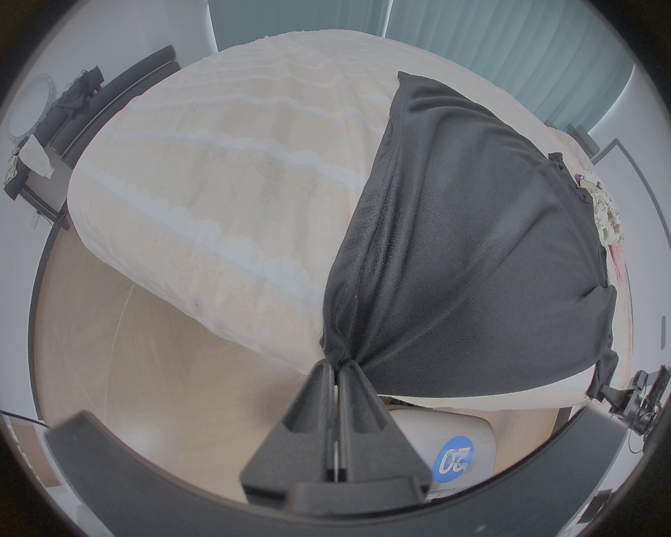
measured depth of the point at (452, 125)	0.133 m
the point at (252, 212) observed depth	0.101 m
the point at (221, 260) z distance from camera	0.094 m
the point at (417, 299) z distance from camera	0.099 m
the point at (326, 171) distance from viewpoint	0.115 m
